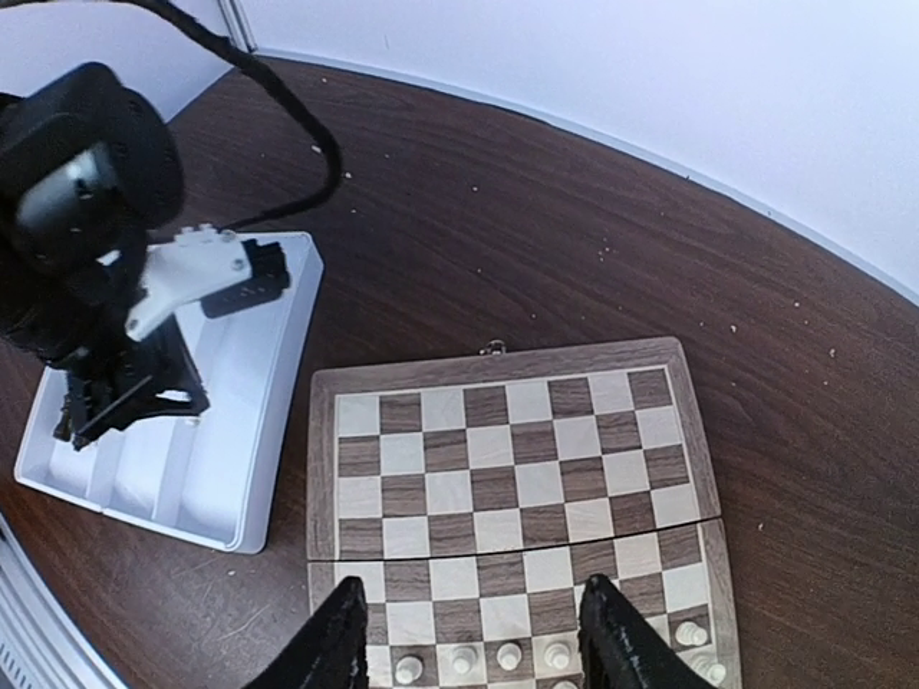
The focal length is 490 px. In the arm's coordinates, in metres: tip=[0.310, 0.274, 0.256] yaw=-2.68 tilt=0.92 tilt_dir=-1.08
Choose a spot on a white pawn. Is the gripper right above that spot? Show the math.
White pawn: at (691, 635)
Where the gripper would land: (490, 592)
Offset right in the image ≈ 0.130 m
Offset up in the image ≈ -0.042 m
Image right, in the arm's axes = (cos(yaw), sin(yaw)) = (cos(-2.68), sin(-2.68)) = (-0.895, -0.445)
Image up, in the arm's axes = (-sin(yaw), cos(yaw)) = (0.445, -0.895)
Move = offset right × image right + offset up × image up = 0.130 × (-0.895, -0.445) + (-0.042) × (0.445, -0.895) = (-0.135, -0.020) m
Target = tip + move = (0.310, 0.274) + (-0.135, -0.020) = (0.175, 0.254) m
Distance to move = √((-0.135)² + (-0.020)²) = 0.136 m
Lined up (within 0.02 m)? 0.136 ≥ 0.02, so no
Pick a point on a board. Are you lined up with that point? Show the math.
Board: at (477, 484)
Where the gripper would land: (490, 592)
Offset right in the image ≈ -0.007 m
Offset up in the image ≈ 0.074 m
Image right, in the arm's axes = (cos(yaw), sin(yaw)) = (cos(-2.68), sin(-2.68)) = (-0.895, -0.445)
Image up, in the arm's axes = (-sin(yaw), cos(yaw)) = (0.445, -0.895)
Move = offset right × image right + offset up × image up = -0.007 × (-0.895, -0.445) + 0.074 × (0.445, -0.895) = (0.039, -0.063) m
Target = tip + move = (0.310, 0.274) + (0.039, -0.063) = (0.349, 0.211) m
Distance to move = √(0.039² + (-0.063)²) = 0.074 m
Lined up (within 0.02 m)? 0.074 ≥ 0.02, so no
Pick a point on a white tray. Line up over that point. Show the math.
White tray: at (193, 481)
Where the gripper would land: (490, 592)
Offset right in the image ≈ -0.240 m
Offset up in the image ≈ 0.072 m
Image right, in the arm's axes = (cos(yaw), sin(yaw)) = (cos(-2.68), sin(-2.68)) = (-0.895, -0.445)
Image up, in the arm's axes = (-sin(yaw), cos(yaw)) = (0.445, -0.895)
Move = offset right × image right + offset up × image up = -0.240 × (-0.895, -0.445) + 0.072 × (0.445, -0.895) = (0.247, 0.042) m
Target = tip + move = (0.310, 0.274) + (0.247, 0.042) = (0.557, 0.316) m
Distance to move = √(0.247² + 0.042²) = 0.251 m
Lined up to begin with (within 0.02 m)? 0.251 ≥ 0.02, so no
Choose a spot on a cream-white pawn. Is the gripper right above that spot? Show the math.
Cream-white pawn: at (509, 653)
Where the gripper would land: (490, 592)
Offset right in the image ≈ 0.012 m
Offset up in the image ≈ -0.042 m
Image right, in the arm's axes = (cos(yaw), sin(yaw)) = (cos(-2.68), sin(-2.68)) = (-0.895, -0.445)
Image up, in the arm's axes = (-sin(yaw), cos(yaw)) = (0.445, -0.895)
Move = offset right × image right + offset up × image up = 0.012 × (-0.895, -0.445) + (-0.042) × (0.445, -0.895) = (-0.029, 0.032) m
Target = tip + move = (0.310, 0.274) + (-0.029, 0.032) = (0.281, 0.306) m
Distance to move = √((-0.029)² + 0.032²) = 0.043 m
Lined up (within 0.02 m)? 0.043 ≥ 0.02, so no
